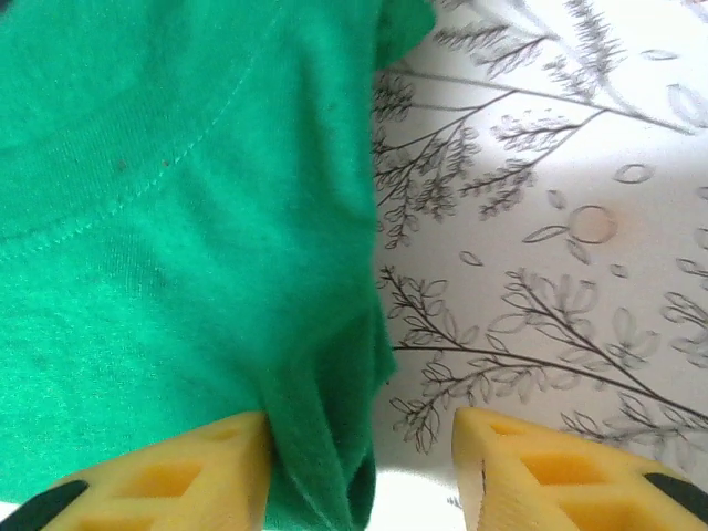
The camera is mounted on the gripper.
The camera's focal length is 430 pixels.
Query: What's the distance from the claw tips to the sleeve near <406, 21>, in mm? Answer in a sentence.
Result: The sleeve near <406, 21> is located 100 millimetres from the end effector's fingertips.
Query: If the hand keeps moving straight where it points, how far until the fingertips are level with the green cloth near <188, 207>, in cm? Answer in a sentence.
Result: In the gripper's forward direction, the gap from the tips to the green cloth near <188, 207> measures 3.9 centimetres.
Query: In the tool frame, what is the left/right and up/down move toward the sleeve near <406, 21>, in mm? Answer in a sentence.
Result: To center the sleeve near <406, 21> on the tool axis, the gripper moves 12 millimetres right and 82 millimetres up.
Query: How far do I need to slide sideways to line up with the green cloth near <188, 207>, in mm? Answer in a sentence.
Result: Compared with the fingertips, the green cloth near <188, 207> sits off to the side by 45 millimetres left.
